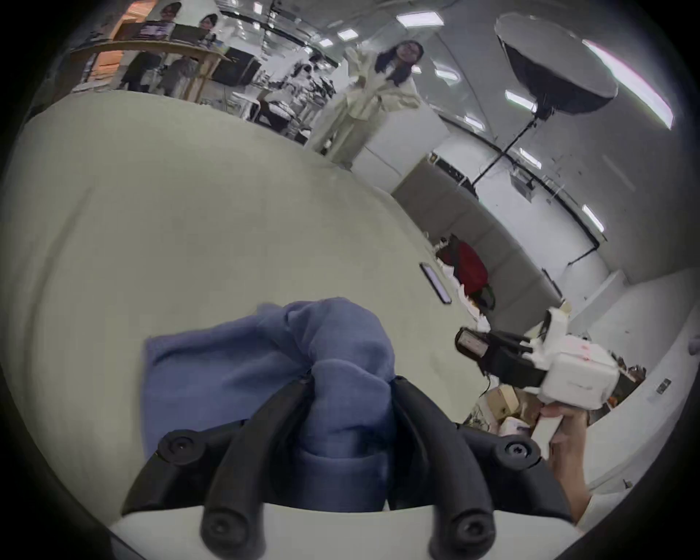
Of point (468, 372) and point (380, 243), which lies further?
point (380, 243)

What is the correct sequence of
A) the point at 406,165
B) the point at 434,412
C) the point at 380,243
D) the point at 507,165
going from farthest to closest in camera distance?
the point at 507,165 > the point at 406,165 > the point at 380,243 > the point at 434,412

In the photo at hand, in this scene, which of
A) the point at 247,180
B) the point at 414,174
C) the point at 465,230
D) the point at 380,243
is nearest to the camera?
the point at 247,180

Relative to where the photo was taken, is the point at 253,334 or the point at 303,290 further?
the point at 303,290

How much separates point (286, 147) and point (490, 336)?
816 millimetres

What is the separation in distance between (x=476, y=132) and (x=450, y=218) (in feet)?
24.567

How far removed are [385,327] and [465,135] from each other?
837.7 centimetres

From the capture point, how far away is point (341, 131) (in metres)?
1.291

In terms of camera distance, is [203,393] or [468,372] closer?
[203,393]

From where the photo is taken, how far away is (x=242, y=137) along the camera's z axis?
47.6 centimetres

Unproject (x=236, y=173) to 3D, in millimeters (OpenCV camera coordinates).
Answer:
(-226, -212, 334)

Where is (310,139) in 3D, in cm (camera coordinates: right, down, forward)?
(-30.3, -107.9, 133.2)

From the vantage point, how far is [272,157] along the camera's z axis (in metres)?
0.500

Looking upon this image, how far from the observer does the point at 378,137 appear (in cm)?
257.5

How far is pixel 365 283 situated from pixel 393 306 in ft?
0.227

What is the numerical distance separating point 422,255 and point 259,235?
2.084ft

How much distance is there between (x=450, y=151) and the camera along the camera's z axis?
5855 mm

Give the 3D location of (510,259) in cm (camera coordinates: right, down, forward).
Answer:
(71.2, -9.3, 74.0)

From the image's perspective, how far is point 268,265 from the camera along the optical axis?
9.81 inches

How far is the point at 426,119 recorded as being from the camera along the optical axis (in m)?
2.417

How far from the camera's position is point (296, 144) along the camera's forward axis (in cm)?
77.5

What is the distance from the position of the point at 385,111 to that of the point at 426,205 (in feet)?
2.863

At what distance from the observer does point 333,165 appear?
86.8 cm
